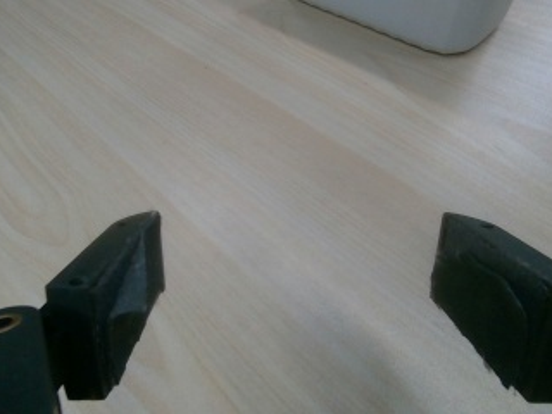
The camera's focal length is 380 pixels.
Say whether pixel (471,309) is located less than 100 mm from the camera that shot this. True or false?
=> true
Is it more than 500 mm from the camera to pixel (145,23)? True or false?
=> false
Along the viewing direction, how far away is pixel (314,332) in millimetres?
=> Relative to the camera, pixel (314,332) sits at a depth of 141 mm.
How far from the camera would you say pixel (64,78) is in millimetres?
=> Pixel (64,78) has a depth from the camera of 235 mm.
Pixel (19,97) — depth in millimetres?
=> The estimated depth of pixel (19,97) from the camera is 227 mm.
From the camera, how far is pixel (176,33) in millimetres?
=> Measured from the camera, pixel (176,33) is 255 mm away.
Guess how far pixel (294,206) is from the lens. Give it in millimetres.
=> Along the camera's viewing axis, pixel (294,206) is 172 mm out.
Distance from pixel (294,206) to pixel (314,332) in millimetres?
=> The estimated distance from pixel (294,206) to pixel (314,332) is 57 mm.
